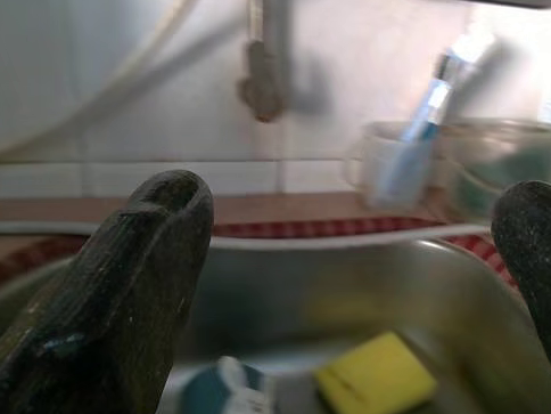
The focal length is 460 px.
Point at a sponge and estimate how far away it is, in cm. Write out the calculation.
Position in the image: (373, 380)
Edge pixels: (331, 407), (418, 359)
Apparent size = sqrt((418 - 331)**2 + (407 - 359)**2) = 99 px
Physical size ~ 9.6 cm
Distance = focal length * physical size / apparent size = 460 * 9.6 / 99 = 44.6 cm
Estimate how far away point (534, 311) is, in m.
0.087
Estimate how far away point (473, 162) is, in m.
0.412
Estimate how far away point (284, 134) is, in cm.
47.0
